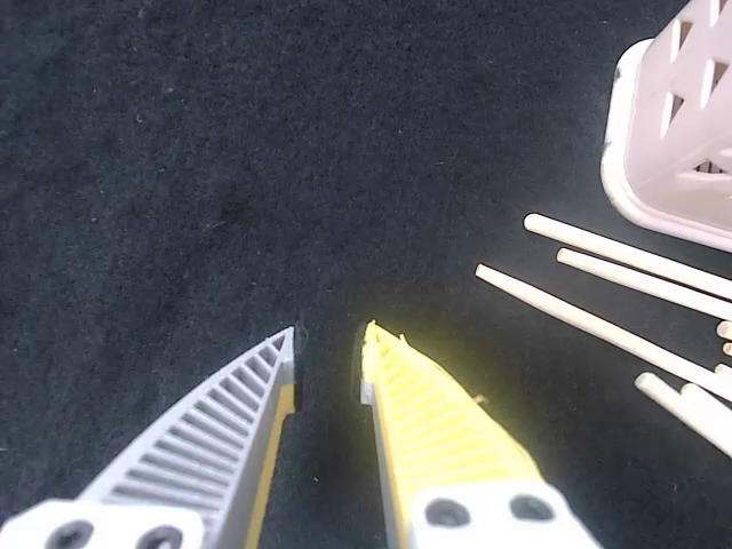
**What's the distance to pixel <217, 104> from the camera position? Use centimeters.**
17.0 cm

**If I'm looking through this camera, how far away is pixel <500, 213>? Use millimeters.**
169 mm

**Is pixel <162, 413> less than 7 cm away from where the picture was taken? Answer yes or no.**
No

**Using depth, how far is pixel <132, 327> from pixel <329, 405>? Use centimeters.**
6.1 cm

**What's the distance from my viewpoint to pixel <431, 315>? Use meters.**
0.159 m

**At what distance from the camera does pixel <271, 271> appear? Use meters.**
0.158 m

